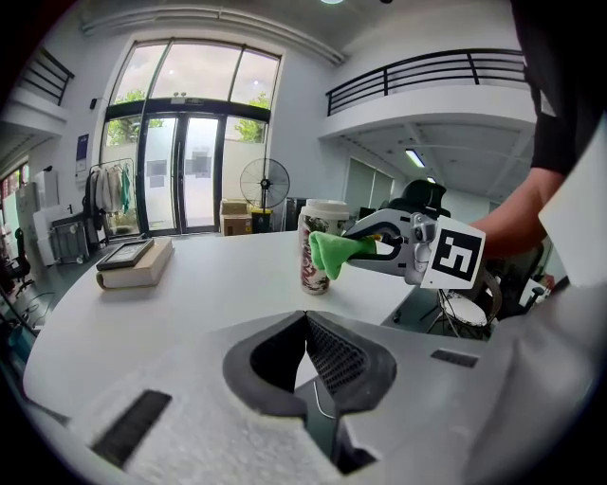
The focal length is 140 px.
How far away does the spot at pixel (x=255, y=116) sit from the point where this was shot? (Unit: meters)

2.369 meters

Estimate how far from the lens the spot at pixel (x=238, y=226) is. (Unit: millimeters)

2307 millimeters

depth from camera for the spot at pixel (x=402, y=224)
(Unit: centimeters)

19.1 centimeters

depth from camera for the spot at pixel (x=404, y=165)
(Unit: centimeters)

404.6 centimeters

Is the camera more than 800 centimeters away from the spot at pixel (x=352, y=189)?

Nope

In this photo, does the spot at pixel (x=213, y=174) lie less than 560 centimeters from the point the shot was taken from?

Yep

